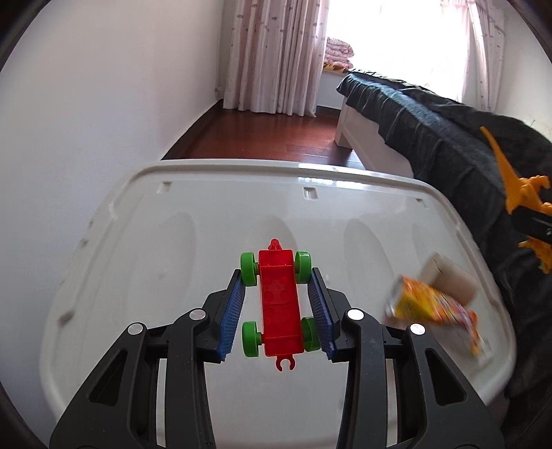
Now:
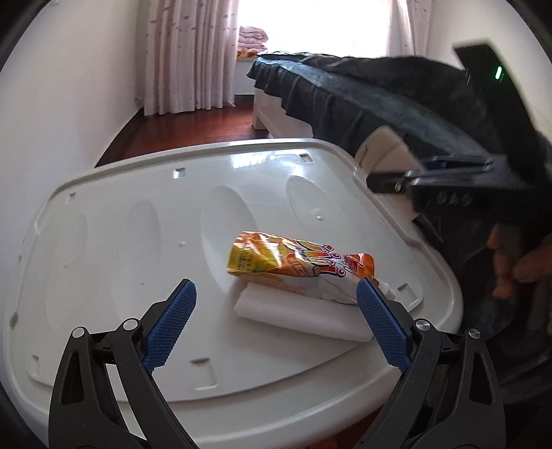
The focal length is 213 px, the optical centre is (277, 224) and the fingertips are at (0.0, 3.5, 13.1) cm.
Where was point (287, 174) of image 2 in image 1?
[411, 220]
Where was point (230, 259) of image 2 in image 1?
[398, 305]
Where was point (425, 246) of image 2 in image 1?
[502, 307]
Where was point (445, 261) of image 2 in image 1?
[511, 323]
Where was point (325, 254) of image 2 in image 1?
[459, 311]
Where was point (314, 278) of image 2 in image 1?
[451, 330]
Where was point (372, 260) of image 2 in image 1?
[475, 317]
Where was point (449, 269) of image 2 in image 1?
[512, 330]
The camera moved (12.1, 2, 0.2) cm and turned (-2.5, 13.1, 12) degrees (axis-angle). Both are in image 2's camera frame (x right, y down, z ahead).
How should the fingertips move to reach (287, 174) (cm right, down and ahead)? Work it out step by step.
Same point in image 1: (411, 220)
Lens distortion: too large to triangulate
Depth by eye ≈ 33.6 cm
Right of the camera = (x - centre x) × depth / focal length = (287 - 277) × 33.6 / 213 = 1.6 cm
Down from the camera = (y - centre y) × depth / focal length = (174 - 224) × 33.6 / 213 = -7.9 cm
From the fingertips = (right, down, depth) - fingertips = (1.6, -7.9, 33.6) - (0.0, 3.5, 13.1) = (1.6, -11.4, 20.5) cm
Between the fingers? no
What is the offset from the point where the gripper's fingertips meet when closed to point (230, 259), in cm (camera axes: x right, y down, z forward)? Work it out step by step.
Same point in image 1: (398, 305)
Lens distortion: too large to triangulate
Depth by eye ≈ 18.0 cm
Right of the camera = (x - centre x) × depth / focal length = (230 - 277) × 18.0 / 213 = -4.0 cm
Down from the camera = (y - centre y) × depth / focal length = (259 - 224) × 18.0 / 213 = 3.0 cm
From the fingertips = (right, down, depth) - fingertips = (-4.0, 3.0, 18.0) - (0.0, 3.5, 13.1) = (-4.0, -0.5, 4.9) cm
Between the fingers? no
